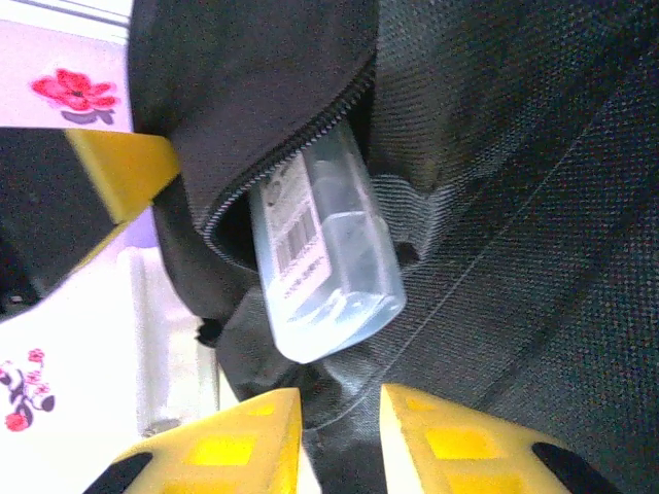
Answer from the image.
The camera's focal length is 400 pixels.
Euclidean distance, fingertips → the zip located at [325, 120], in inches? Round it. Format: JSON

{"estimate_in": 3}

